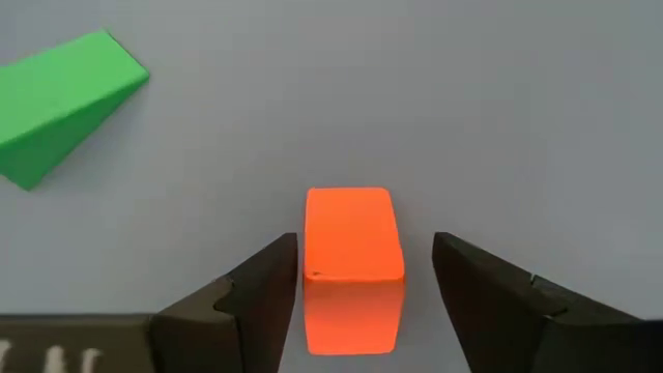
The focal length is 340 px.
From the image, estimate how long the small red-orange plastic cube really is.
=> It measures roughly 5.1cm.
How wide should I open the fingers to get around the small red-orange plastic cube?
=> Somewhere near 2.7cm.
